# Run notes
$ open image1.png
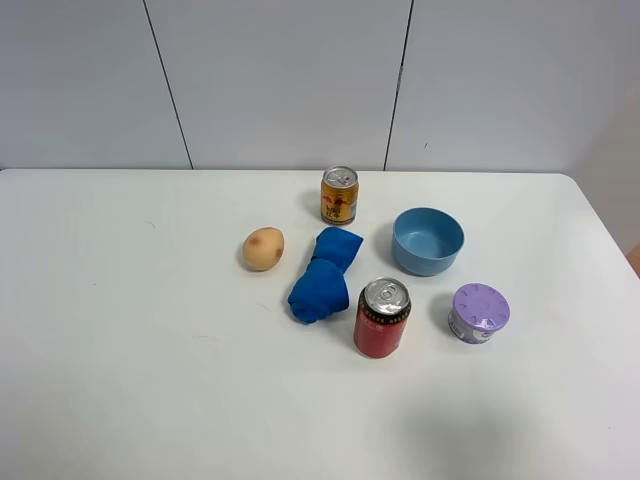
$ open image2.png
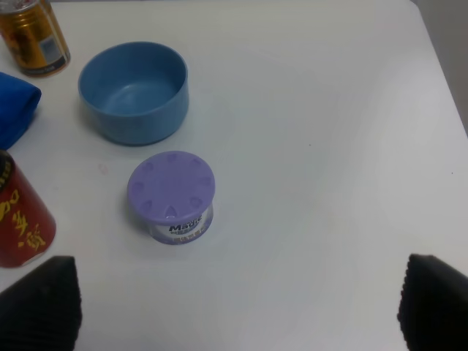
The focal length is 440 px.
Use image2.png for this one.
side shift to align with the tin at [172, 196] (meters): 0.050 to the left
